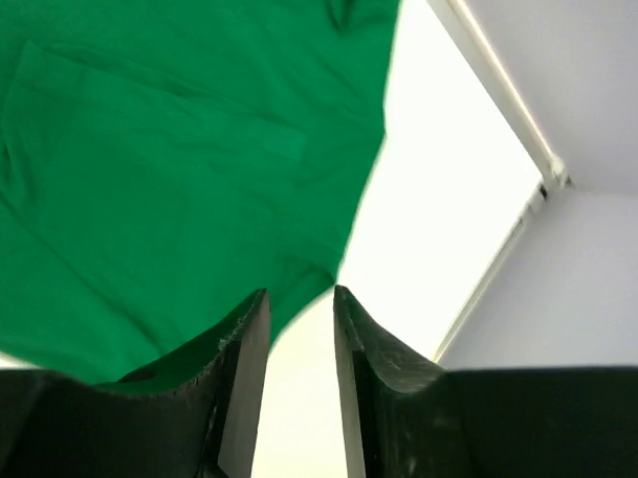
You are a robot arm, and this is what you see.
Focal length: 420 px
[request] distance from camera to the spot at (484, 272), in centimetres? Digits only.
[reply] 45.8
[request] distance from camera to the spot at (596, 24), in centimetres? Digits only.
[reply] 29.6
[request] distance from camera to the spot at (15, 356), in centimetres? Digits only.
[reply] 24.8
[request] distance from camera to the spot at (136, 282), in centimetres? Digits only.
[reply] 27.1
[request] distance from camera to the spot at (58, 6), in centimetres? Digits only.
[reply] 21.9
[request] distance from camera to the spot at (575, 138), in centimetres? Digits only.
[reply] 41.4
